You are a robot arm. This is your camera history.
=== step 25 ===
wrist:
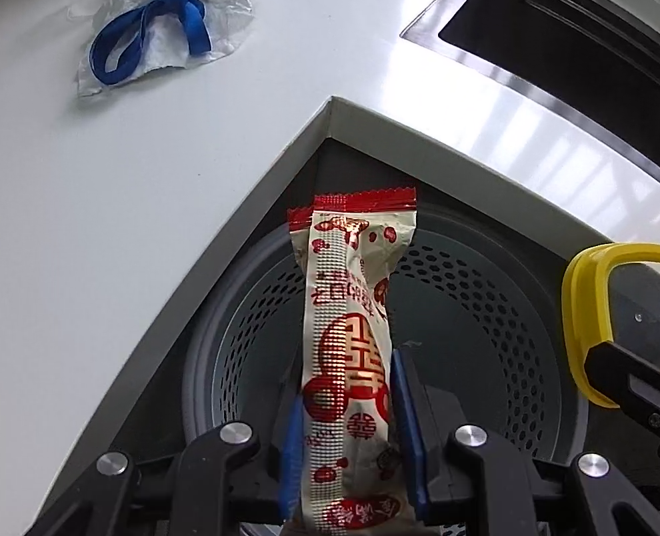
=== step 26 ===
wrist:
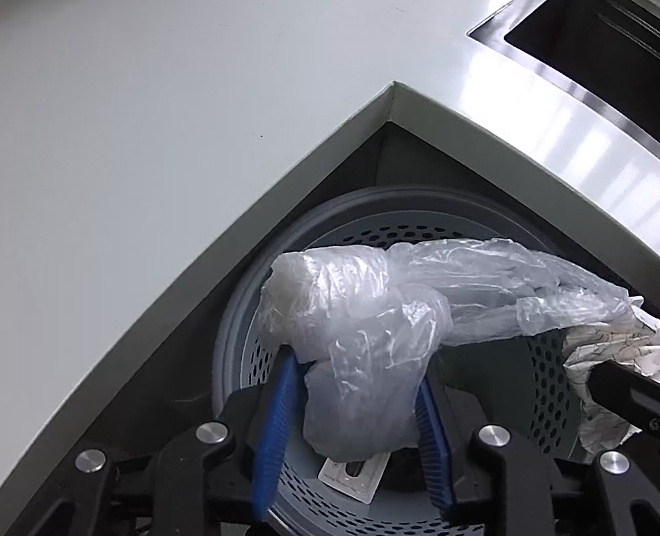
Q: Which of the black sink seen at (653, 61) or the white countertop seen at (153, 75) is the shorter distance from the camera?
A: the white countertop
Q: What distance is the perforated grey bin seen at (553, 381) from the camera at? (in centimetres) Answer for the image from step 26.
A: 28.0 centimetres
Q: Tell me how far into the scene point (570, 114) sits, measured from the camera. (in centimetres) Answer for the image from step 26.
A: 24.1 centimetres
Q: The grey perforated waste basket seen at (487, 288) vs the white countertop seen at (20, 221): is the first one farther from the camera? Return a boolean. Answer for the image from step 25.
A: true
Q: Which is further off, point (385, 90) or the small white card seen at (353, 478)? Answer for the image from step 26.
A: the small white card seen at (353, 478)
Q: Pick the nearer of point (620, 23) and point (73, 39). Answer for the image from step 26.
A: point (73, 39)
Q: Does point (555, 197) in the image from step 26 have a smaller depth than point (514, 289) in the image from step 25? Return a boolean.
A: true
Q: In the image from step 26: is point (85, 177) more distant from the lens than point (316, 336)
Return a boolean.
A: true
